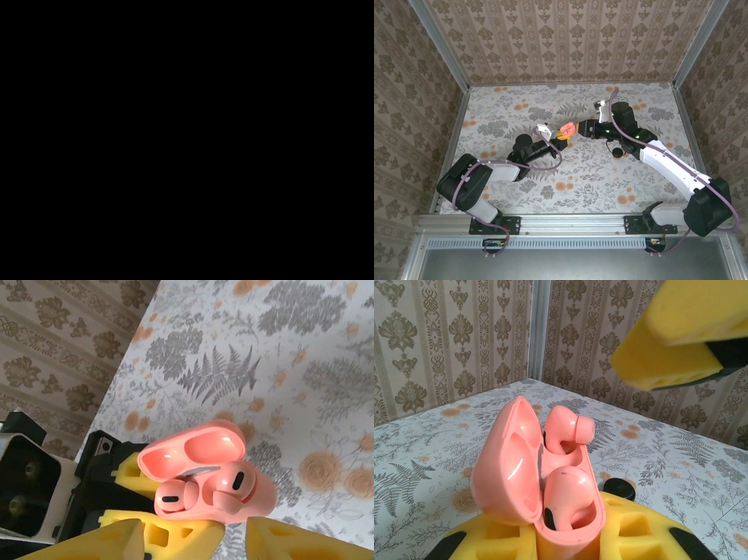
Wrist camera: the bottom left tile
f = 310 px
how far till the fingertips are even with the case at 196,450
A) 8.3 cm
B) 5.2 cm
B
Where does the case at 196,450 sit laterally compared with the fingertips?
Right: 0.2 cm
